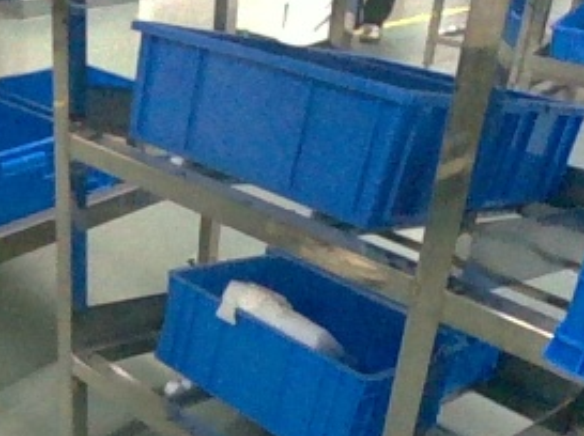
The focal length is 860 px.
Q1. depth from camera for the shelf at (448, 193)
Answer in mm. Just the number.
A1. 925

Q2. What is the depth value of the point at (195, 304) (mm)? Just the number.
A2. 1421

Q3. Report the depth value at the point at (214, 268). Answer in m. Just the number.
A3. 1.56

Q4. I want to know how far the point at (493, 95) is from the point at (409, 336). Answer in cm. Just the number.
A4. 28

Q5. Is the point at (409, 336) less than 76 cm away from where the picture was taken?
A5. No.

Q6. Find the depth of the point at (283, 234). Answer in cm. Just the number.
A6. 108

